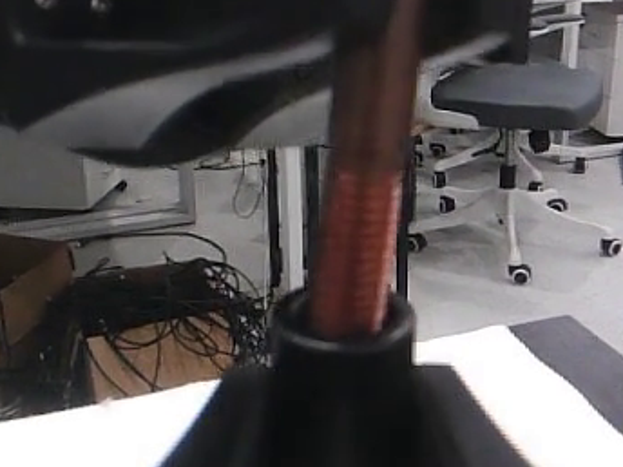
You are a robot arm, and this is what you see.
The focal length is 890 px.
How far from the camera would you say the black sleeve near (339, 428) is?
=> Roughly 0.104 m.
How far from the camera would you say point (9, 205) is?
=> Roughly 3.149 m.
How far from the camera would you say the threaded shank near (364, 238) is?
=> Roughly 0.099 m.
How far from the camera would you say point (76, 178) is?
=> Roughly 3.081 m.
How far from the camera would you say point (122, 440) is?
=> Roughly 0.674 m.
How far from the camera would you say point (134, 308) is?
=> Roughly 2.021 m.
